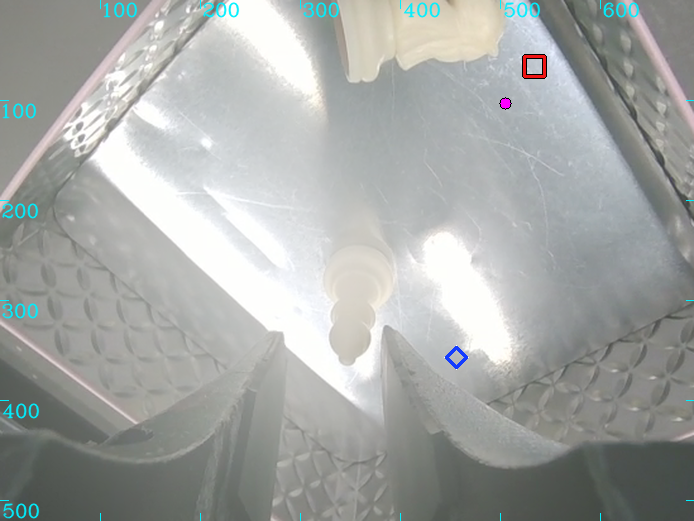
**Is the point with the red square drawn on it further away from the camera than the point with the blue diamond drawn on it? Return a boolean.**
false

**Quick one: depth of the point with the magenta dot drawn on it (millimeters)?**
143 millimetres

